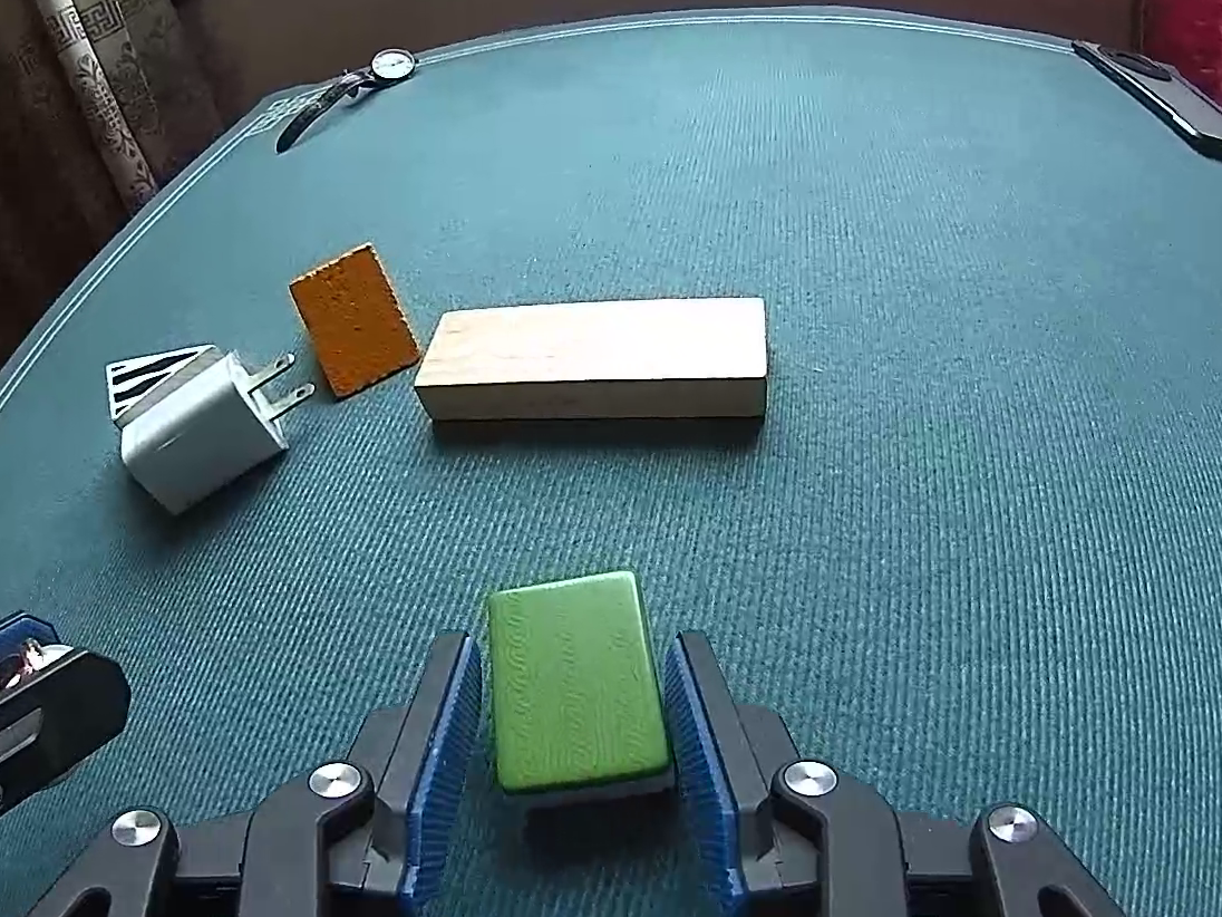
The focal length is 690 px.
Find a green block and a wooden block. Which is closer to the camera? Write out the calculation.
Green block: pixel (576, 696), depth ≈ 11.1 cm
Wooden block: pixel (597, 356), depth ≈ 16.8 cm
Comparison: 11.1 < 16.8
Answer: green block
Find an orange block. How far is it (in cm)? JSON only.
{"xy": [354, 319], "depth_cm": 20.0}
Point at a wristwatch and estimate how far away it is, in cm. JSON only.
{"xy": [351, 94], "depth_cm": 40.3}
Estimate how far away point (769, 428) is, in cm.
16.3
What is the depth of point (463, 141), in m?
0.312
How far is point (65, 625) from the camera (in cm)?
17.0
